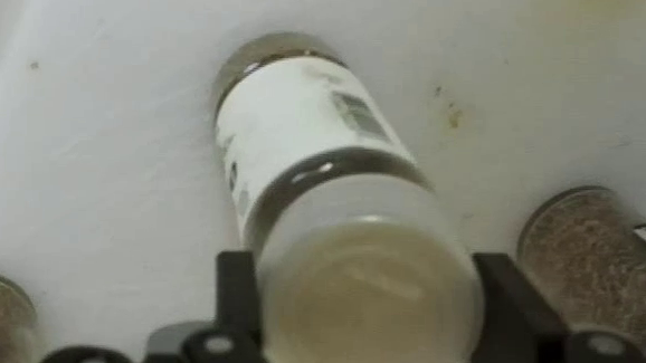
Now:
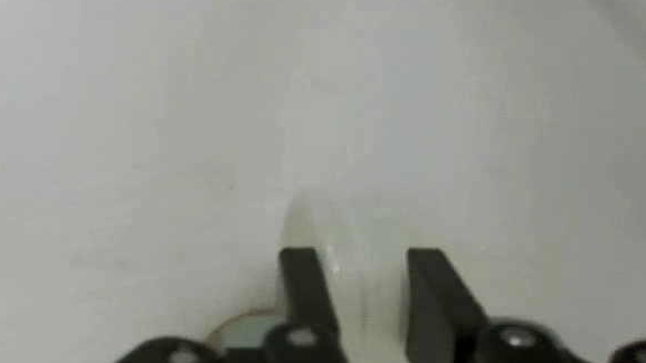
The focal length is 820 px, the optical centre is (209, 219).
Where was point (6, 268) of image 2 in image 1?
out of view
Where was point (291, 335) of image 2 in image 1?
on the gripper
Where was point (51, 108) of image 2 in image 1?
out of view
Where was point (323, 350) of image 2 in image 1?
on the gripper
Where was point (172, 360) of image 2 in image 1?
on the gripper
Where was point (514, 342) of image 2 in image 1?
on the gripper
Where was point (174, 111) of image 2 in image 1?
out of view
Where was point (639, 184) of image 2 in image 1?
out of view
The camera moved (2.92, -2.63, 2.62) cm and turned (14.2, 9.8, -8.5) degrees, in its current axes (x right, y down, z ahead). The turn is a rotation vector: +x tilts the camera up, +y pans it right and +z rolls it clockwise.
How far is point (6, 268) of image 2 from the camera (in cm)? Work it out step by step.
Match in image 1: out of view, so can't triangulate
Estimated depth ≈ 22.1 cm
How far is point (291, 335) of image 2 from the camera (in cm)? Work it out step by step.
Match in image 1: it moves with the camera, so can't triangulate
Estimated depth ≈ 12.7 cm
